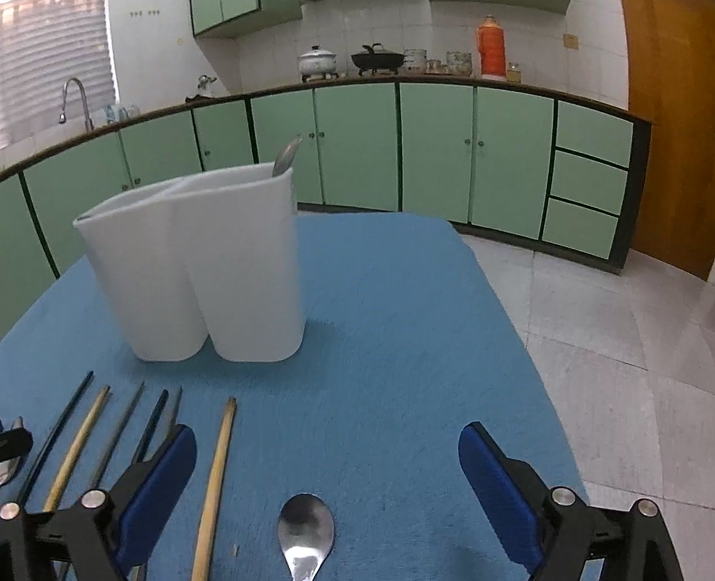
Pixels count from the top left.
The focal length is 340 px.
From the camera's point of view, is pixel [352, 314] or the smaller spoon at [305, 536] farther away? Pixel [352, 314], by depth.
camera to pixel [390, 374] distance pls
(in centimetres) It's roughly 21.5 cm from the lens.
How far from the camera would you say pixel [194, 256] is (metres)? The camera is 0.183 m from pixel [194, 256].
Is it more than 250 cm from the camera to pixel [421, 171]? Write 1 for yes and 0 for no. 0
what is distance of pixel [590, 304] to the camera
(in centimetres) Estimated at 116.9 cm.
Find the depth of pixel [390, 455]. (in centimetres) The camera is 16.4 cm from pixel [390, 455].
